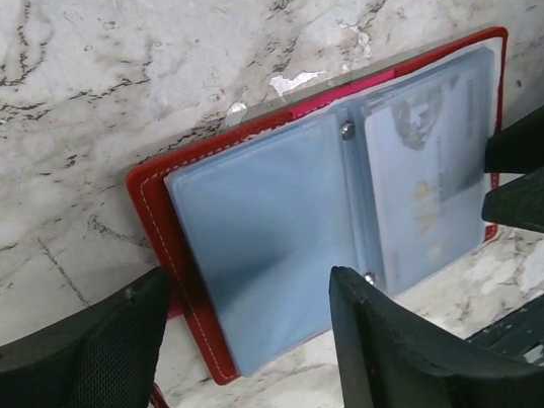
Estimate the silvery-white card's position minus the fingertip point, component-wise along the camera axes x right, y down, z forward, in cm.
6.6, -5.8, 1.2

